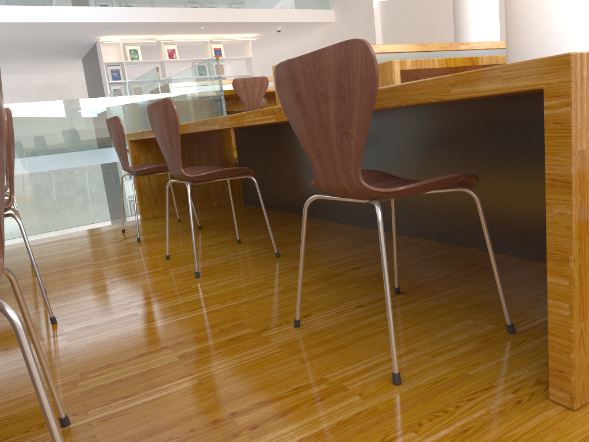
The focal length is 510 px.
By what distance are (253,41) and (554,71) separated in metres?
10.6

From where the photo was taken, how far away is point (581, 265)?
0.85 m

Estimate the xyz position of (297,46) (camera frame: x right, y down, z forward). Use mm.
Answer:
(56, -3789, 11072)

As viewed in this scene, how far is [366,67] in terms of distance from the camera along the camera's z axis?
966 millimetres

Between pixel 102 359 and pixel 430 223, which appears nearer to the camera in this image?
pixel 102 359

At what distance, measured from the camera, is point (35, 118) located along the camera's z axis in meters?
3.20

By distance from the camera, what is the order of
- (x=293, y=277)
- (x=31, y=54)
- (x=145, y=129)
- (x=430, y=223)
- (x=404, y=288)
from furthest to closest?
(x=31, y=54)
(x=145, y=129)
(x=430, y=223)
(x=293, y=277)
(x=404, y=288)

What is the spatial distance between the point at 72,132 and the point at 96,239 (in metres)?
0.79

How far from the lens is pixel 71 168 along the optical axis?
3.35 meters

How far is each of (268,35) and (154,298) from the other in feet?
30.5

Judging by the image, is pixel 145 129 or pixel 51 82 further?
pixel 51 82

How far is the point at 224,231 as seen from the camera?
287 centimetres

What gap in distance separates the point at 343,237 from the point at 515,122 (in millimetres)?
945

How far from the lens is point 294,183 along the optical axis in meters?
3.08

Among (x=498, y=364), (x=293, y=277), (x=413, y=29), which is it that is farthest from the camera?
(x=413, y=29)

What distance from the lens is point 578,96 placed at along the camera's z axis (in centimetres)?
80

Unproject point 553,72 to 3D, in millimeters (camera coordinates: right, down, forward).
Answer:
(411, -237, 811)

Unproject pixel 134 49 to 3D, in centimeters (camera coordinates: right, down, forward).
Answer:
(-283, -305, 906)

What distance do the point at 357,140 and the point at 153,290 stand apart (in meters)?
1.14

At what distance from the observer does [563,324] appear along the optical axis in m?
0.88

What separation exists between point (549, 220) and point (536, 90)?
0.23 metres

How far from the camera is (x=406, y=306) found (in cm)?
146
